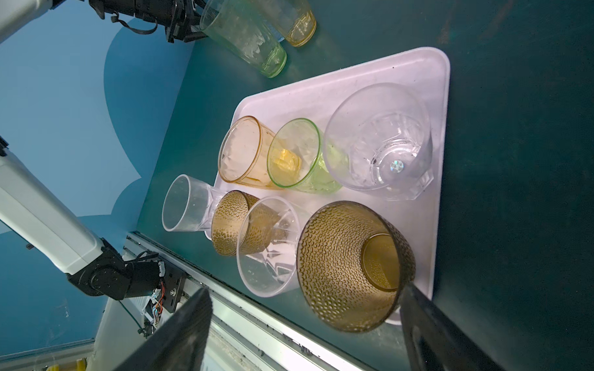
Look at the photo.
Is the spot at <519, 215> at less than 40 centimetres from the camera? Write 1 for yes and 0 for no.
1
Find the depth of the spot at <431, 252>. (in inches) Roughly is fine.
8 inches from the camera.
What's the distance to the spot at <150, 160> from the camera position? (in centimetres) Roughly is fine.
I'd estimate 74 centimetres.
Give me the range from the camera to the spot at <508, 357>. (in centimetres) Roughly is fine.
Looks like 16 centimetres.
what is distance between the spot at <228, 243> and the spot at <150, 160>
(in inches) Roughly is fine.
It comes to 25 inches.
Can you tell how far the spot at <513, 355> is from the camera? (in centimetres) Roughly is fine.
16 centimetres, roughly.
